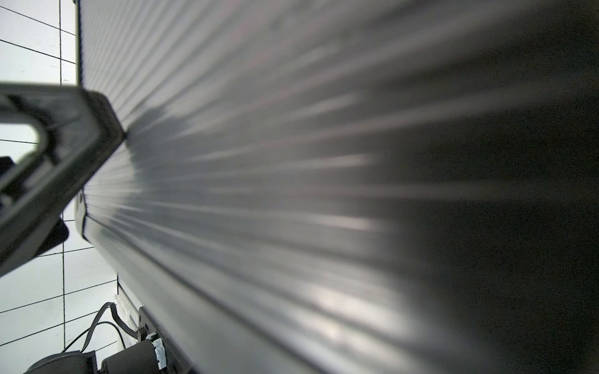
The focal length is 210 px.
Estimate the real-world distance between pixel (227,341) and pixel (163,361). 28 cm
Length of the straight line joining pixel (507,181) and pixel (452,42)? 2 cm
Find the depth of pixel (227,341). 7 cm
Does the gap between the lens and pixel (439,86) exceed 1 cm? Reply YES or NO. YES
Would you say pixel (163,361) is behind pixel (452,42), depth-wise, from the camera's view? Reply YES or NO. YES
